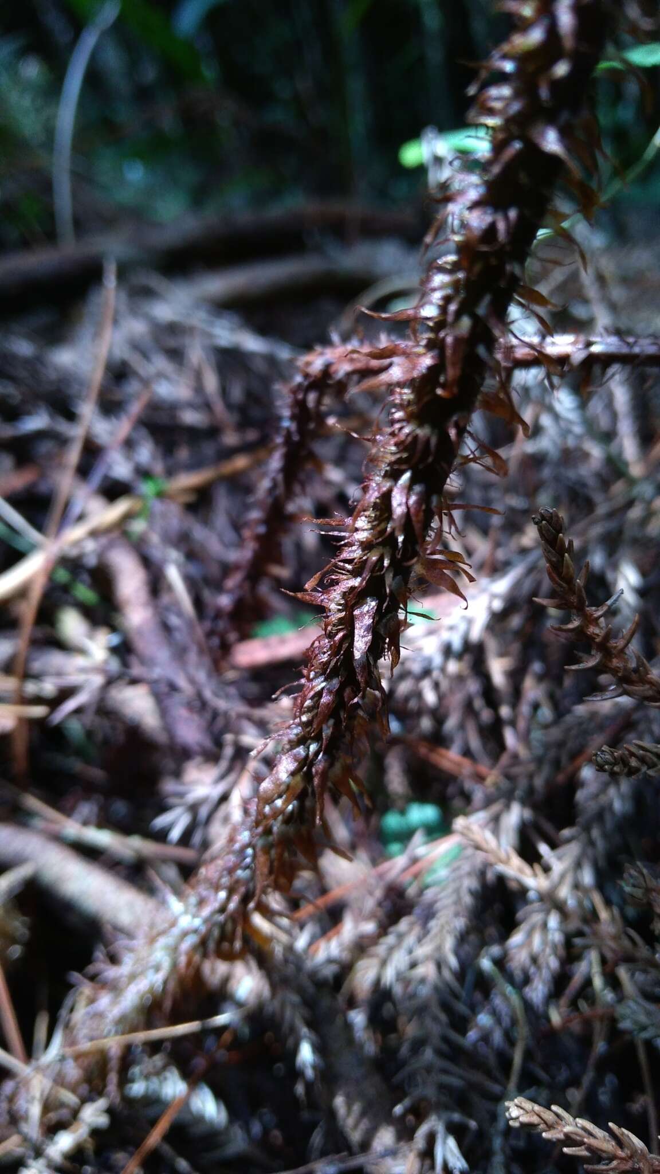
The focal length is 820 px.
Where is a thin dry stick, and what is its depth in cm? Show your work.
Location: (58, 512)
Opposite edges: (19, 779), (114, 265)
Size in pixels = √((114 − 19)² + (779 − 265)²) = 523 px
True size ≈ 16.9 cm
Distance from the camera = focal length × true size / size in pixels = 820 × 16.9 / 523 = 26.5 cm
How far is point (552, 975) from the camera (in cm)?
17.1
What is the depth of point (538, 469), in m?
0.240
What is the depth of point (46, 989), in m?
0.204
